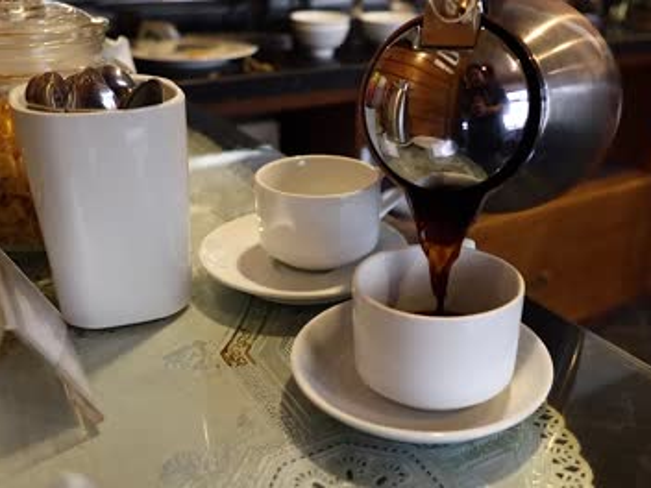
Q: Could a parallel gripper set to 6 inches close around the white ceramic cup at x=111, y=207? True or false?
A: True
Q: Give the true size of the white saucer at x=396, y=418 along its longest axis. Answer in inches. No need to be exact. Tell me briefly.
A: Measured end to end, the white saucer at x=396, y=418 is approximately 6 inches.
